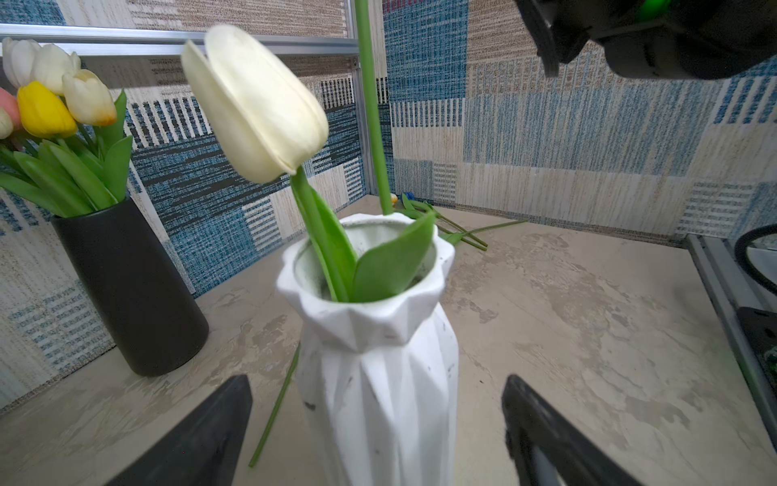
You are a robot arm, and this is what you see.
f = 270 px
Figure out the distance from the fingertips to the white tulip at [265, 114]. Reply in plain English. approx 90 millimetres
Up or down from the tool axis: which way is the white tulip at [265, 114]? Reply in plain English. To aim directly at the white tulip at [265, 114], the end effector must shift, in its own frame, up.
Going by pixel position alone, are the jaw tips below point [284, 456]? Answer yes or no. No.
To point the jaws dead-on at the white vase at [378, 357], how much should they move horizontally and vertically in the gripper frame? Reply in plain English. Move 3 millimetres to the right and 6 millimetres up.
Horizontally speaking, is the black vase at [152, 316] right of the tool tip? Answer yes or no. no
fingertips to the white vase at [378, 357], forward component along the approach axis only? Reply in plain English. About 9 millimetres.
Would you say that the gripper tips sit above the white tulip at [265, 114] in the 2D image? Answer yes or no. No.
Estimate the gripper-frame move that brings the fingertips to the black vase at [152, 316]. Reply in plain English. The hand-frame displacement from the fingertips to the black vase at [152, 316] is 273 millimetres to the left, 151 millimetres down and 204 millimetres forward.
